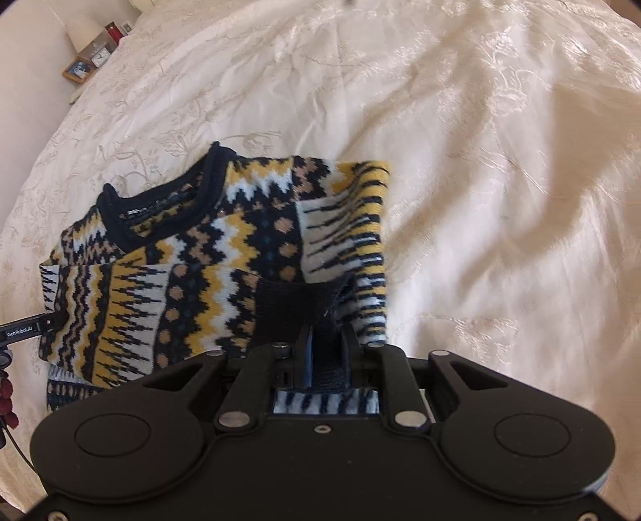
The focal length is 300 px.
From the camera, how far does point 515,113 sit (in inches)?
7.22

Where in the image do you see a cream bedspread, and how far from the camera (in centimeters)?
[480, 180], 17.6 centimeters

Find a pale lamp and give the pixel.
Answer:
[82,30]

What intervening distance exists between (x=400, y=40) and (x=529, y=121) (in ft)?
0.615

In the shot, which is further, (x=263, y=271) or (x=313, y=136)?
(x=313, y=136)

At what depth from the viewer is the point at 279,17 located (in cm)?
37.1

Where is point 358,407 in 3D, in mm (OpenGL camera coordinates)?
(17, -74, -140)

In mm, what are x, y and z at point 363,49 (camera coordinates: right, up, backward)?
(43, 233, -263)

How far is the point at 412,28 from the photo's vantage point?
28.3 cm

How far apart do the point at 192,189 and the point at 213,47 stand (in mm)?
338

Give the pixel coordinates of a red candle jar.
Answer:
(113, 32)

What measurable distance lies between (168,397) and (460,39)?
0.391 metres

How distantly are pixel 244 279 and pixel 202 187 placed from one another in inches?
3.76

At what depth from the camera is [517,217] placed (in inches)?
6.46

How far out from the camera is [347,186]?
0.668 ft

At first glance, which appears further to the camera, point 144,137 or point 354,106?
point 144,137

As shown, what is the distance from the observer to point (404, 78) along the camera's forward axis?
9.40 inches

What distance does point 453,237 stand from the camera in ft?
0.564

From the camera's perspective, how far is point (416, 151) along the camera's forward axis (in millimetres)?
200

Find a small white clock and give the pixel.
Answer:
(98, 59)

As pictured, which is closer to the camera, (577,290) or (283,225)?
(577,290)
